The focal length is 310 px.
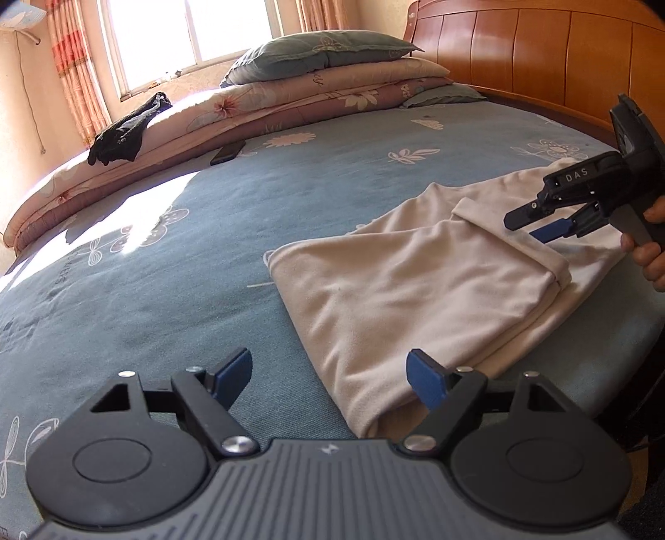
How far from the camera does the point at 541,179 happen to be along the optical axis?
387mm

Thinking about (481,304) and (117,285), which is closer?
(481,304)

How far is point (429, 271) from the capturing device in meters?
0.28

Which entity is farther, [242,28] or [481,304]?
[242,28]

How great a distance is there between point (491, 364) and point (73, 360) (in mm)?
450

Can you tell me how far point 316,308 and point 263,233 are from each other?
198 millimetres

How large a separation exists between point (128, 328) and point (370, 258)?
11.39 inches

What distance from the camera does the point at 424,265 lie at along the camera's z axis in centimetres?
28.3

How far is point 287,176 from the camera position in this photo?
0.57m

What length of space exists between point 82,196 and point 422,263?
3.584ft

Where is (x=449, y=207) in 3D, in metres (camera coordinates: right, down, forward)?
(0.159, -0.096, 0.381)

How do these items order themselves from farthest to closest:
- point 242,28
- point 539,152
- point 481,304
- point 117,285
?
point 242,28 > point 539,152 > point 117,285 > point 481,304

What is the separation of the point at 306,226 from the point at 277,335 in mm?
188

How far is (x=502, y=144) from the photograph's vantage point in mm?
587

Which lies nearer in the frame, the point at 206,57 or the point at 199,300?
the point at 199,300

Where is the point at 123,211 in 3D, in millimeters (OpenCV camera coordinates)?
(-508, -171, 630)

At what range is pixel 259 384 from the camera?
237 mm

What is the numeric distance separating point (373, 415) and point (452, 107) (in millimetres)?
1121

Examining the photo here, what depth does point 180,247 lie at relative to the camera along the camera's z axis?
1.407 feet

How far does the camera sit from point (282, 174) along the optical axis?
58.5 centimetres

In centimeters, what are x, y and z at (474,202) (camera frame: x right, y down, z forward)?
(16.4, -8.9, 31.7)

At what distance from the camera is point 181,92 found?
1.90 m

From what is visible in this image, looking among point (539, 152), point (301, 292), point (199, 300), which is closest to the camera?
point (301, 292)
